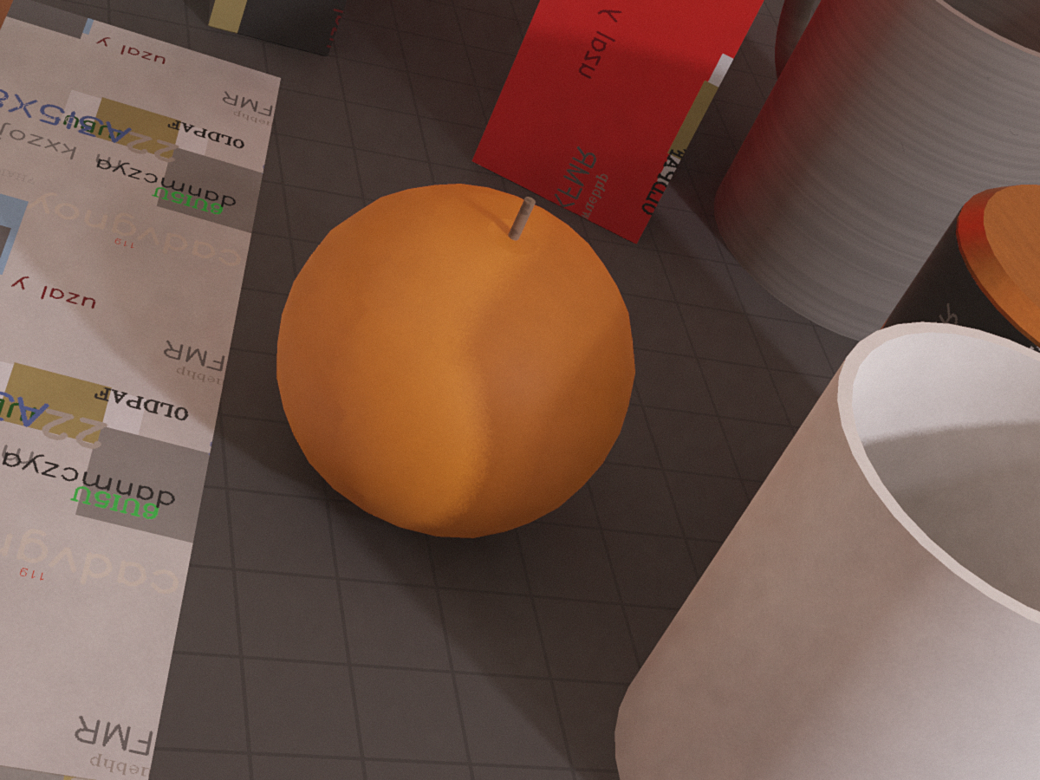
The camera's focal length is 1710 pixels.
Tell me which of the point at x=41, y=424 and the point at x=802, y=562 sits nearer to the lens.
the point at x=802, y=562
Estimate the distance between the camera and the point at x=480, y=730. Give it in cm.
37.0 centimeters
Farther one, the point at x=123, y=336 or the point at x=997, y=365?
the point at x=123, y=336
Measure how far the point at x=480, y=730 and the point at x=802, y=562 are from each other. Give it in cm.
9.0 centimeters
